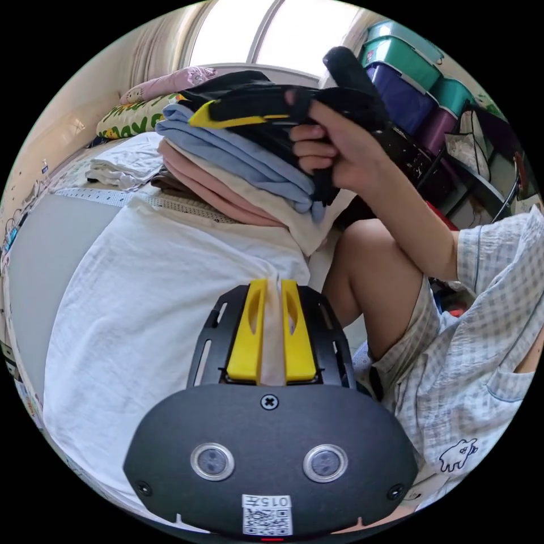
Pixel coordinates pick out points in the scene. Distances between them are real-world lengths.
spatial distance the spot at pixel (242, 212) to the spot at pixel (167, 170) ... 22.2 cm
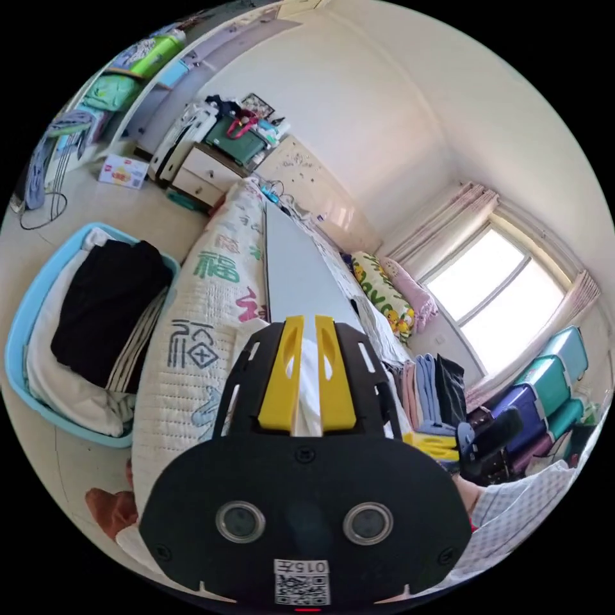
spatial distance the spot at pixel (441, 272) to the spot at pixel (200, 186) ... 277.5 cm
